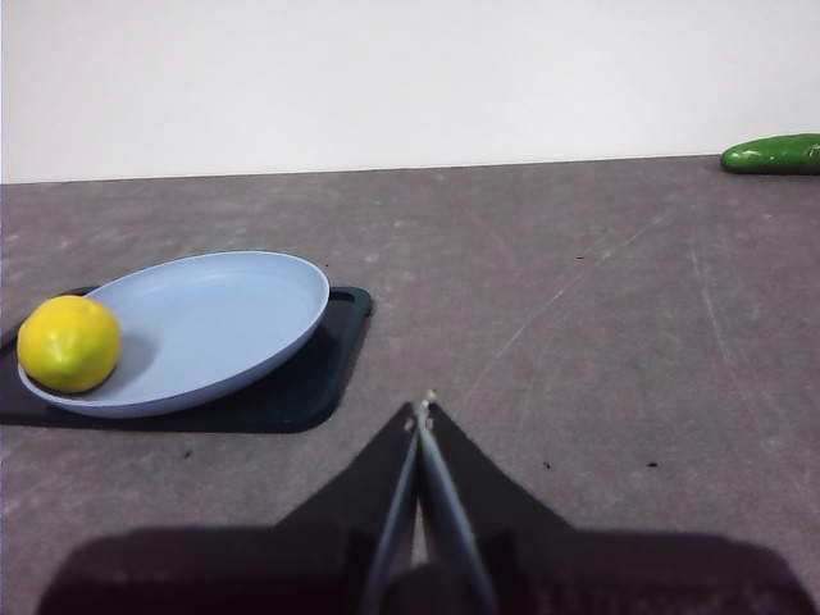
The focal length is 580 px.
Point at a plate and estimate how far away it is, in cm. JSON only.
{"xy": [219, 322], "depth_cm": 42.6}
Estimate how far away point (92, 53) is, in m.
0.725
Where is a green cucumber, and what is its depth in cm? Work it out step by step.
Location: (771, 154)
Opposite edges: (770, 137), (770, 173)
Span in pixels = 173 - 137 = 36 px
Real span ≈ 4.2 cm
Depth = focal length × real span / span in pixels = 580 × 4.2 / 36 = 67.7 cm
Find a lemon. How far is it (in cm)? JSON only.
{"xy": [68, 341], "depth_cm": 33.8}
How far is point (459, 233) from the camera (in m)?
0.572
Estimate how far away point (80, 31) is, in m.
0.713
